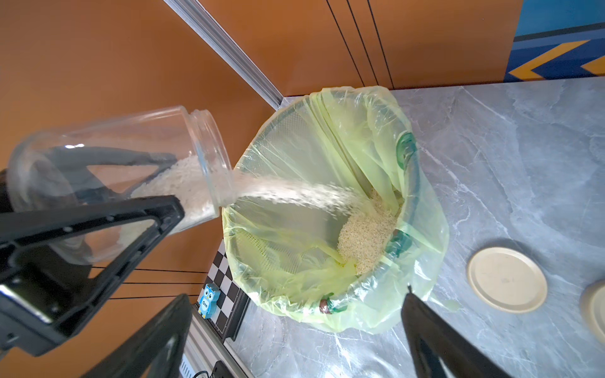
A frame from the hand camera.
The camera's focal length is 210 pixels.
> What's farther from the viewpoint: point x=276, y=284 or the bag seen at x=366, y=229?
bag seen at x=366, y=229
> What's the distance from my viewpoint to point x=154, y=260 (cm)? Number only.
59.6
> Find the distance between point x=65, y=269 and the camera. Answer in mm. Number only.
111
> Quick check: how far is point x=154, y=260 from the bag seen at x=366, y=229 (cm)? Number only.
57.9
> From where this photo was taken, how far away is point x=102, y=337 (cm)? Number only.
54.2
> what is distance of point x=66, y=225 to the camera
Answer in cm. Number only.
10.0
